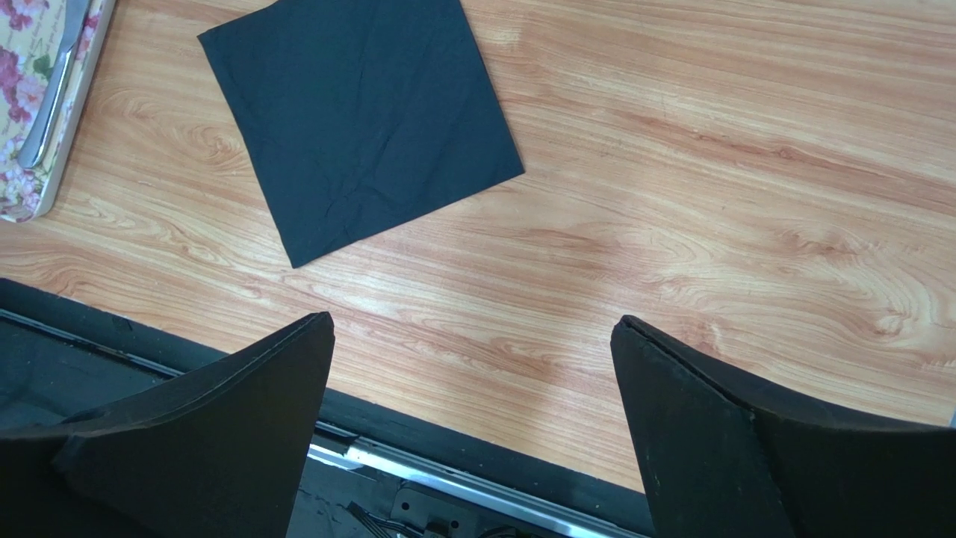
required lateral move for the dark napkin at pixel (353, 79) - Left
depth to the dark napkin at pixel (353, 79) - 0.368 m
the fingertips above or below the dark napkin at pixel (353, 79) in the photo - Below
